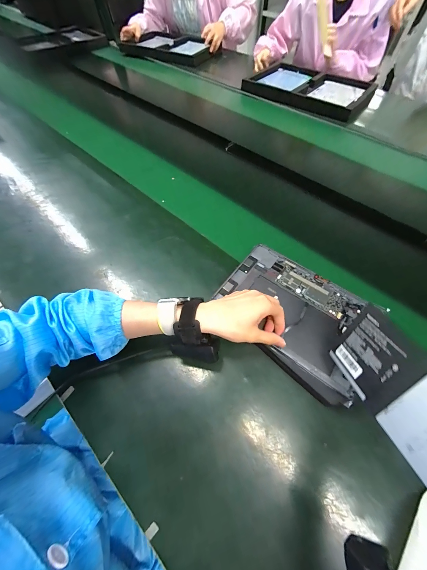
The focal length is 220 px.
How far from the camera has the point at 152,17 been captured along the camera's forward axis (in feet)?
4.409

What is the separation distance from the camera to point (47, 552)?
19.0cm

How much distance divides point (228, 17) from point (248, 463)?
70.87 inches

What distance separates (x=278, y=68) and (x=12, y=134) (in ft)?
3.663

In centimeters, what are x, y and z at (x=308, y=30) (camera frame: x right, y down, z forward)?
(45.2, -121.6, 106.8)

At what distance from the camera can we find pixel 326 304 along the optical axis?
38.9cm

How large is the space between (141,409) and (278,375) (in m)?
0.229

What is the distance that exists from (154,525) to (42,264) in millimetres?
506

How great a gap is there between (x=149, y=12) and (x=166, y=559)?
2300 mm

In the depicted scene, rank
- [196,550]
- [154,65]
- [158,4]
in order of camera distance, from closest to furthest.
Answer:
[196,550] < [154,65] < [158,4]

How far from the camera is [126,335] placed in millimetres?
335

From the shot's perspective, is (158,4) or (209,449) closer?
(209,449)

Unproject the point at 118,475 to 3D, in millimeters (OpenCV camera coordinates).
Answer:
(-132, 263, 309)

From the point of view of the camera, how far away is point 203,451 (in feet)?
1.063

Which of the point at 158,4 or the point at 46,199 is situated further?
the point at 158,4

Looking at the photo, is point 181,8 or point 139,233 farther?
point 181,8

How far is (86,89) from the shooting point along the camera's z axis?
1047mm

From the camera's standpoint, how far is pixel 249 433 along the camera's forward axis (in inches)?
12.94

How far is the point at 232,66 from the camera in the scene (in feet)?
3.930

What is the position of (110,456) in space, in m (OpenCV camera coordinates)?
(-0.149, 0.247, 0.321)

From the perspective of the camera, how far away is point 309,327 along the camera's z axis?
16.03 inches

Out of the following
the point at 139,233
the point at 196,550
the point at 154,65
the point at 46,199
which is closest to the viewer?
the point at 196,550

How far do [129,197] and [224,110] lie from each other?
0.607m
